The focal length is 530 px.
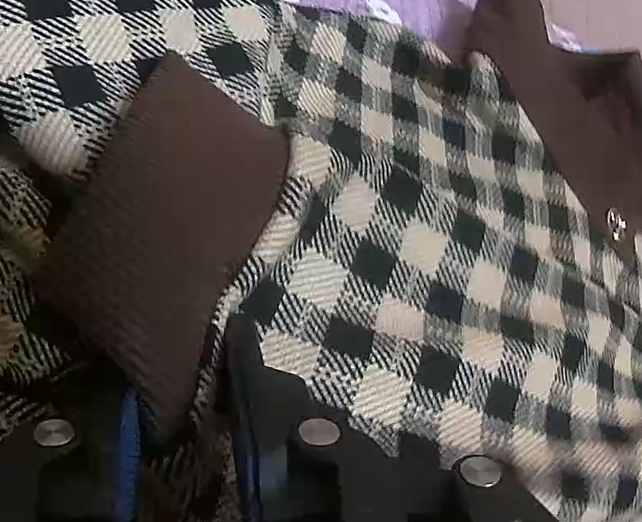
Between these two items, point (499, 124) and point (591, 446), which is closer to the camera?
point (591, 446)

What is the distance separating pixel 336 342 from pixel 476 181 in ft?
0.346

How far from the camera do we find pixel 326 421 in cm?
8.7

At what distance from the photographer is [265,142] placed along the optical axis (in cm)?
13.7

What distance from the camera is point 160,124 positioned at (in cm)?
11.2

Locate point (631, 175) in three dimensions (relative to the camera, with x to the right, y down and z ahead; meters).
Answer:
(0.183, -0.041, 0.266)

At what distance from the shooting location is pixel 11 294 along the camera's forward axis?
9.4cm

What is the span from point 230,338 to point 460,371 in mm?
76

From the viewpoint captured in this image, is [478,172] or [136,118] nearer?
[136,118]

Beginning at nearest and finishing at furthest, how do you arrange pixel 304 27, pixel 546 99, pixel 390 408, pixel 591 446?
pixel 390 408, pixel 591 446, pixel 304 27, pixel 546 99

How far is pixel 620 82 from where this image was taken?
0.294m

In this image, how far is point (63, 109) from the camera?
0.103 meters

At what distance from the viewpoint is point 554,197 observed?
8.66 inches

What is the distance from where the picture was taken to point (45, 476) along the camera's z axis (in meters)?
0.067

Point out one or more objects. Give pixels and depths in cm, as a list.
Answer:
- cream-and-black checked coat [406, 203]: 17.6 cm
- brown collar [569, 100]: 26.1 cm

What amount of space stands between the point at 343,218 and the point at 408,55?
0.108 m

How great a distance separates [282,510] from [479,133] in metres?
0.186

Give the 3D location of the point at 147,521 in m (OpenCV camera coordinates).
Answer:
(-0.034, 0.058, 0.102)
